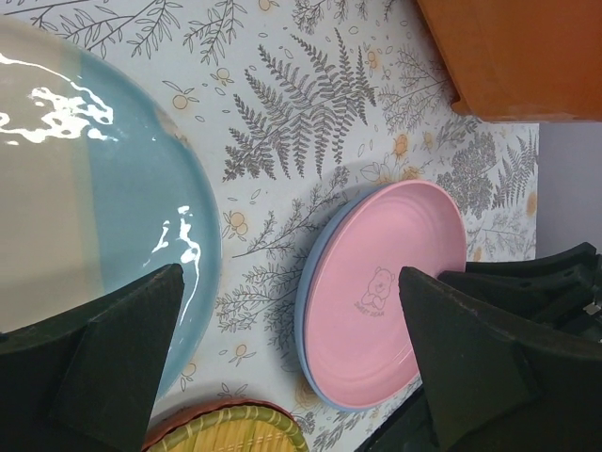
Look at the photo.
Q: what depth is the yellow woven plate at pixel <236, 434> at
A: 9.8 in
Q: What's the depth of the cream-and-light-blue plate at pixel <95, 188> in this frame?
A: 6.8 in
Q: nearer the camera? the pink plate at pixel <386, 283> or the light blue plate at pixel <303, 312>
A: The light blue plate
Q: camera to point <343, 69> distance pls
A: 11.2 in
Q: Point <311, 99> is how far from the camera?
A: 10.6 in
